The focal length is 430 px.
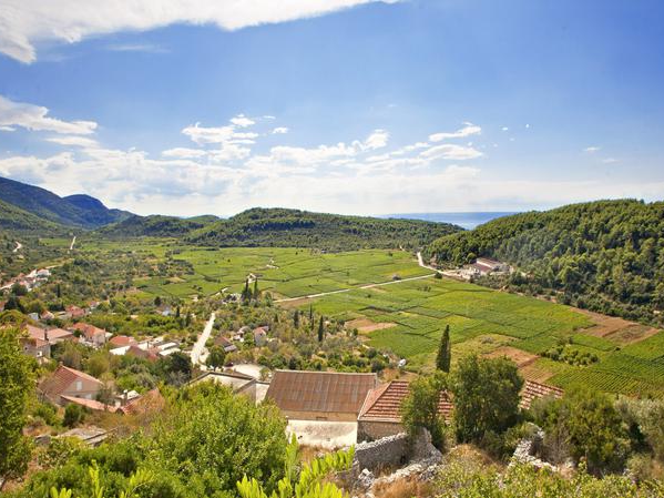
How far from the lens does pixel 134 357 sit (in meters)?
38.5

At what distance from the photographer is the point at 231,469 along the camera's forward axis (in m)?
9.73

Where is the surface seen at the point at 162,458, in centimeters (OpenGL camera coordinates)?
(-371, -460, -959)

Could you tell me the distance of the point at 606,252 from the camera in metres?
78.1

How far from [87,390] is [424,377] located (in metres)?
21.0

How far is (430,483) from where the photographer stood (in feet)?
40.5

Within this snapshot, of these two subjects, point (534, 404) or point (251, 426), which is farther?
point (534, 404)

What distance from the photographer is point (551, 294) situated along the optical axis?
7663 centimetres

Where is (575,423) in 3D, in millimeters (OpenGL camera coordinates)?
(8729, -6236, -15246)

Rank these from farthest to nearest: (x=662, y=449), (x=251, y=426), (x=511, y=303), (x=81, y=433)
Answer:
(x=511, y=303), (x=81, y=433), (x=662, y=449), (x=251, y=426)

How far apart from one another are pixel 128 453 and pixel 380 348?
42915 mm

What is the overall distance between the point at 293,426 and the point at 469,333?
121 feet

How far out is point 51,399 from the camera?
24.4 meters

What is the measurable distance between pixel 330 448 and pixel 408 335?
125 feet

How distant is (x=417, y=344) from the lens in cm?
5213

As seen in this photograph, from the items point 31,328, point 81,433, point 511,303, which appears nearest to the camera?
point 81,433

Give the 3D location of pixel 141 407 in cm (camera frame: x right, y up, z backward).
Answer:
(-945, -788, -2175)

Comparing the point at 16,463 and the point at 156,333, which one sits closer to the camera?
the point at 16,463

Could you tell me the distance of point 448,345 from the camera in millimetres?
33570

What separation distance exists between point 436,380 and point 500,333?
4161cm

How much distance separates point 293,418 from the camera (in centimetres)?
2624

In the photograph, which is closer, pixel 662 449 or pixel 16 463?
pixel 16 463

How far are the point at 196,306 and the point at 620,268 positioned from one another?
71.6 meters
